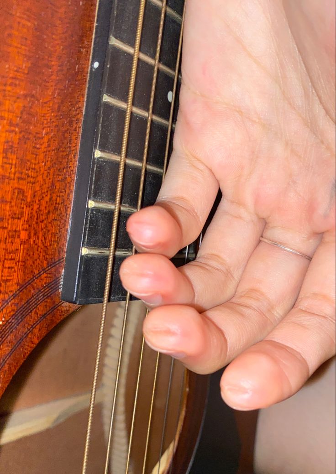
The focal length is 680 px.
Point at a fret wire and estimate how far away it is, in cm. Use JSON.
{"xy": [134, 110], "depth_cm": 17.3}
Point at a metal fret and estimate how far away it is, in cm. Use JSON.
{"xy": [128, 161], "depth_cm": 17.3}
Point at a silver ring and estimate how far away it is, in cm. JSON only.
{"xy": [285, 247], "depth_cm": 17.4}
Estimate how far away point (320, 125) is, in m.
0.168
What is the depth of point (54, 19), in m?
0.159
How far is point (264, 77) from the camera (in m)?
0.178
